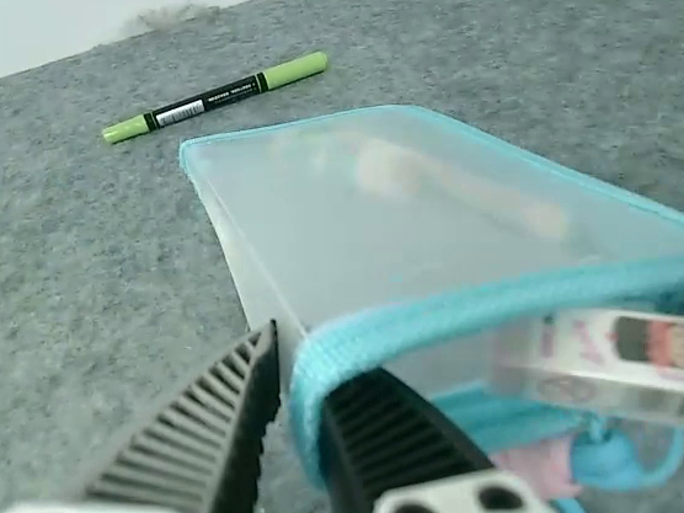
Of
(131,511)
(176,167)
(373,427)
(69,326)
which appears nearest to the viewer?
(131,511)

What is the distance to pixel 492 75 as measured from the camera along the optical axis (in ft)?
1.07

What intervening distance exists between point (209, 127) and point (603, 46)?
23.9 centimetres

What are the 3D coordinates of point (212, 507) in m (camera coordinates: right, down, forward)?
(-0.017, 0.034, 0.076)

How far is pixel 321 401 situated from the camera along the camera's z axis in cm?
10.3

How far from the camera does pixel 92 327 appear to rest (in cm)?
23.9

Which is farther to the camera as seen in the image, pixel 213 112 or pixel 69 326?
pixel 213 112

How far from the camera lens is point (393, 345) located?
104mm

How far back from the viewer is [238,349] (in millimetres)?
112

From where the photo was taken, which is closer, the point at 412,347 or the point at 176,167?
the point at 412,347

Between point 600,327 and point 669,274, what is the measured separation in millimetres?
21

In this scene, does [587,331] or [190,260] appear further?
[190,260]

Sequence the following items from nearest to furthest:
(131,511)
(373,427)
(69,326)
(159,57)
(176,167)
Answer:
(131,511) → (373,427) → (69,326) → (176,167) → (159,57)

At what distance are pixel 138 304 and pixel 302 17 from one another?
0.25m

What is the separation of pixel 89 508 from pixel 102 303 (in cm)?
19.0

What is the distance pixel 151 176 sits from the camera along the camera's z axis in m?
0.30

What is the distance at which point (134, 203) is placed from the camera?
28.8cm

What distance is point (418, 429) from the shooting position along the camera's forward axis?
3.64 inches

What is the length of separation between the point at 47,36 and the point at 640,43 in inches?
15.10

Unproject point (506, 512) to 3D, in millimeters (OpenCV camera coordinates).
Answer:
(22, 34, 75)

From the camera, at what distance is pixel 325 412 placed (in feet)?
0.33

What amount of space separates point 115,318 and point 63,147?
0.462 feet

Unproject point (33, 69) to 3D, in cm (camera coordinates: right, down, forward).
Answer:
(-21.6, -13.1, 38.8)
